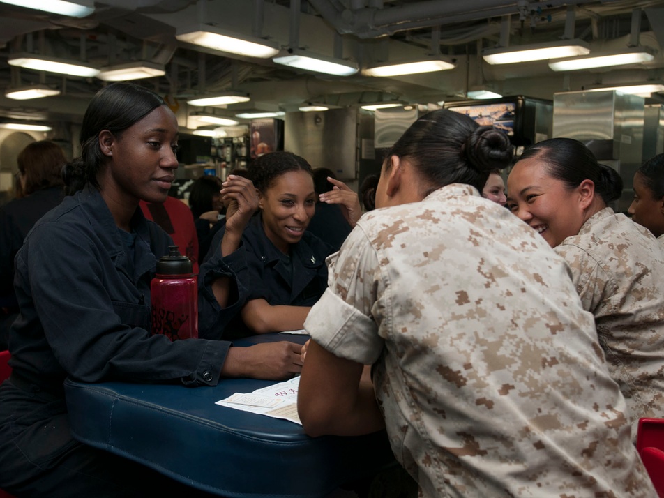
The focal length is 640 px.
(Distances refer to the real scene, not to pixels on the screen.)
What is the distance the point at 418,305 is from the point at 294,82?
394 inches

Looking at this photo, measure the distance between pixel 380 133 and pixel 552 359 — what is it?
7.05 metres

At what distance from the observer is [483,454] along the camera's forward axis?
1162 mm

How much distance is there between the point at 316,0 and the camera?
6.37 metres

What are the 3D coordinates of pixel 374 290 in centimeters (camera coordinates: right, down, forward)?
(8, 8, 123)

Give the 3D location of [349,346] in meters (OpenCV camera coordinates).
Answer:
(0.03, 0.19, 1.25)

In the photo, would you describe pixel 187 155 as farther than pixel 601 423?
Yes

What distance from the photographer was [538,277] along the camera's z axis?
126 cm

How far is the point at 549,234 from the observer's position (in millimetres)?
2227

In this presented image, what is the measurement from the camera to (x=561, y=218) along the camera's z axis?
2.21 metres

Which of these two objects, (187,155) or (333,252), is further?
(187,155)

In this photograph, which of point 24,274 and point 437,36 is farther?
point 437,36

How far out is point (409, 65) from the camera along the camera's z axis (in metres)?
7.33

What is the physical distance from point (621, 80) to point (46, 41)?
25.5 feet

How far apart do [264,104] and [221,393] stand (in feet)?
34.9

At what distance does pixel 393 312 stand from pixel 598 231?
1.12 meters

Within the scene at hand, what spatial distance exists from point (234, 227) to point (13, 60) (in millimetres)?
6037

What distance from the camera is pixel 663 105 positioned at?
7632 mm

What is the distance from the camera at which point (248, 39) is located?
19.6ft

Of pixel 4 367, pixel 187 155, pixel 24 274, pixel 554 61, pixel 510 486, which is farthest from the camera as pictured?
pixel 187 155

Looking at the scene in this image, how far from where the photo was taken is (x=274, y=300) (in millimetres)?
2791

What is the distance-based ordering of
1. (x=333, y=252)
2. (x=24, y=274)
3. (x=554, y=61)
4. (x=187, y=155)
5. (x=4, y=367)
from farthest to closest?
(x=187, y=155) → (x=554, y=61) → (x=333, y=252) → (x=4, y=367) → (x=24, y=274)

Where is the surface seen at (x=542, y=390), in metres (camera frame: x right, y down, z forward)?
(0.38, 0.26, 1.17)
